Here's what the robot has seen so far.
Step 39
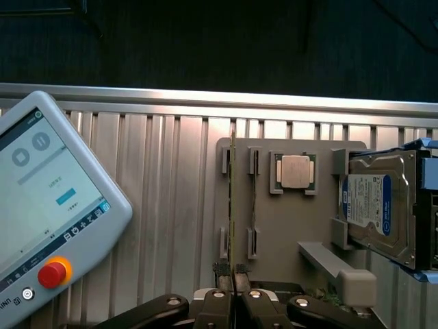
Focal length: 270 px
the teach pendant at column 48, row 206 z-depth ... 0.350 meters
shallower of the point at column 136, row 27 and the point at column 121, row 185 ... The point at column 121, row 185
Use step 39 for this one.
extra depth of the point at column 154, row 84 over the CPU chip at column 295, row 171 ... 0.867 meters
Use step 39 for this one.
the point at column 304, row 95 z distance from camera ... 1.225 meters
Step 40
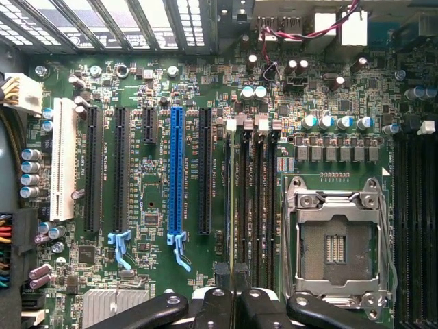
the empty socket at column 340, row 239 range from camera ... 0.195 meters
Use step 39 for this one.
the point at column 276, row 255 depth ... 0.368 meters
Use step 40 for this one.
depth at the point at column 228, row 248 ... 0.198 meters
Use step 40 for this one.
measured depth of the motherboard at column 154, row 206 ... 0.199 meters
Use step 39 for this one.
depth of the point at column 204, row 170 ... 0.382 meters
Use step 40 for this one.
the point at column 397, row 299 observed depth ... 0.194 meters
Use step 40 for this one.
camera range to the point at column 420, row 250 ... 0.194 meters
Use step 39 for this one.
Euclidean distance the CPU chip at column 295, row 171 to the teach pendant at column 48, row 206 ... 0.328 meters
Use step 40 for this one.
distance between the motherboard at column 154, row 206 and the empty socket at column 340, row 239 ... 0.138 meters
